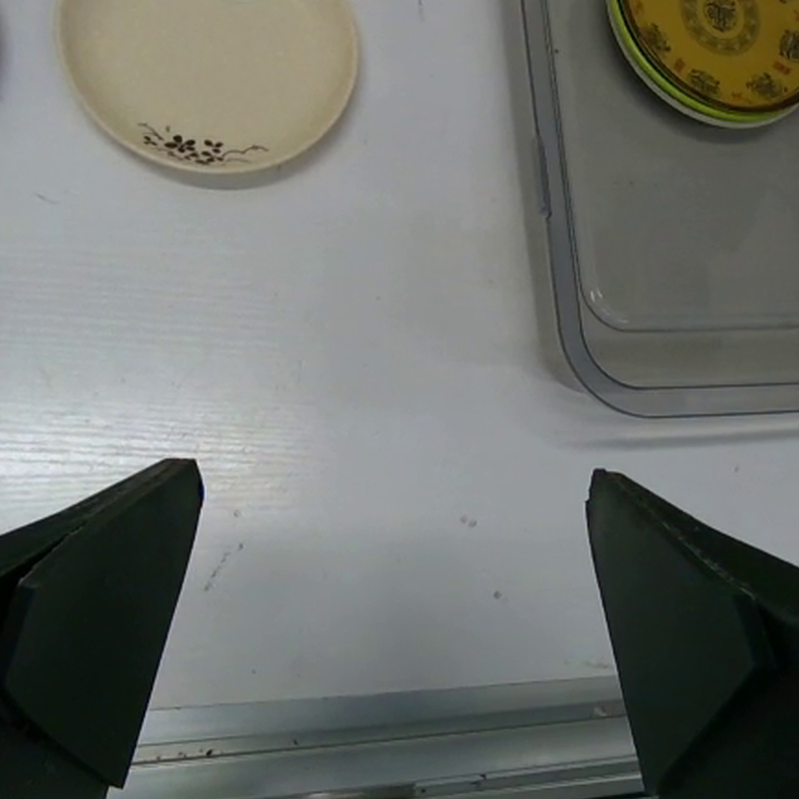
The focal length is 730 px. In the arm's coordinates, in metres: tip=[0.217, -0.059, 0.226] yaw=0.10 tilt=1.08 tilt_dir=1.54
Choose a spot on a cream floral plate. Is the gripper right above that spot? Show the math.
Cream floral plate: pixel (210, 63)
Where the gripper would land: (305, 512)
Gap right in the picture ≈ -0.058 m
Gap up in the picture ≈ 0.233 m
Picture right, in the arm's axes = (cos(yaw), sin(yaw)) = (cos(0.10), sin(0.10)) = (0.995, 0.100)
Picture up, in the arm's axes = (-sin(yaw), cos(yaw)) = (-0.100, 0.995)
Move = gap right × picture right + gap up × picture up = -0.058 × (0.995, 0.100) + 0.233 × (-0.100, 0.995) = (-0.081, 0.226) m
Goal = tip + move = (0.217, -0.059) + (-0.081, 0.226) = (0.136, 0.167) m
Distance to move = √((-0.081)² + 0.226²) = 0.240 m
Lined up (within 0.02 m)? 0.240 ≥ 0.02, so no
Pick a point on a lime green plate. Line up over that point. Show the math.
Lime green plate: pixel (658, 85)
Where the gripper would land: (305, 512)
Gap right in the picture ≈ 0.191 m
Gap up in the picture ≈ 0.245 m
Picture right, in the arm's axes = (cos(yaw), sin(yaw)) = (cos(0.10), sin(0.10)) = (0.995, 0.100)
Picture up, in the arm's axes = (-sin(yaw), cos(yaw)) = (-0.100, 0.995)
Move = gap right × picture right + gap up × picture up = 0.191 × (0.995, 0.100) + 0.245 × (-0.100, 0.995) = (0.166, 0.263) m
Goal = tip + move = (0.217, -0.059) + (0.166, 0.263) = (0.383, 0.204) m
Distance to move = √(0.166² + 0.263²) = 0.311 m
Already lined up (within 0.02 m)? 0.311 ≥ 0.02, so no
